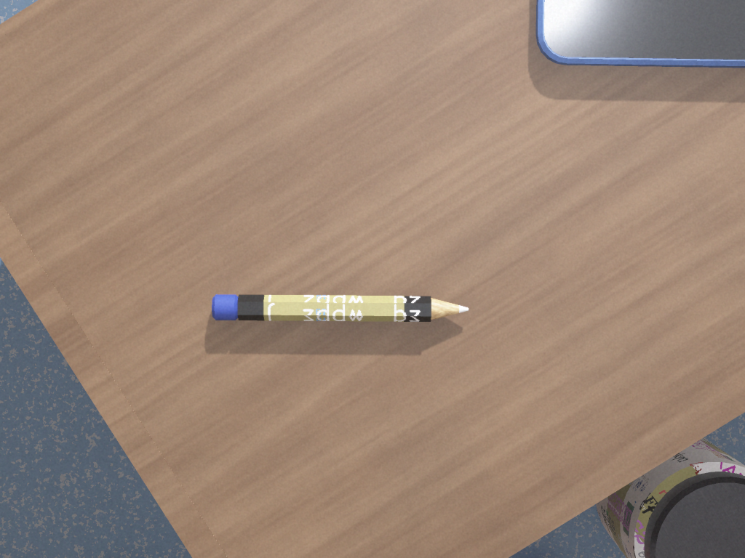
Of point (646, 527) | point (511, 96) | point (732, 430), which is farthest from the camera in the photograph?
point (732, 430)

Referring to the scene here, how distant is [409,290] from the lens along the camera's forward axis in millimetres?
462

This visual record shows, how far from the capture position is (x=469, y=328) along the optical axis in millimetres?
462

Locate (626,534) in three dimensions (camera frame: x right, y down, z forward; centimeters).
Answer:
(10.9, 11.0, 57.5)

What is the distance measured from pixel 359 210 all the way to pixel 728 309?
132mm

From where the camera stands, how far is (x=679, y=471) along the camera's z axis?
0.557 metres

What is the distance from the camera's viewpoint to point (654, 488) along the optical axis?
0.558 metres

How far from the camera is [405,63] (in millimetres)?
458

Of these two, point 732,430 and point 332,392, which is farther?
point 732,430

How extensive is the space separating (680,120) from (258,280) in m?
0.155

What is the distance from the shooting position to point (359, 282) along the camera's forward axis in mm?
462

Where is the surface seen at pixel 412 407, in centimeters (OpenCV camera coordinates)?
(1.4, 4.5, 46.4)

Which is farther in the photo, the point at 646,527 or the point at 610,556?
the point at 610,556

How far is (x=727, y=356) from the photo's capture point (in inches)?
18.22

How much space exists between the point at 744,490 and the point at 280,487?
19.6cm

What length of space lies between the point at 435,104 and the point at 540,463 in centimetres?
13.0

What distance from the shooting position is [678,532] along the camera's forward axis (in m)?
0.538

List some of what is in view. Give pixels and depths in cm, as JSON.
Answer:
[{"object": "pencil", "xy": [331, 308], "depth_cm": 45.4}]
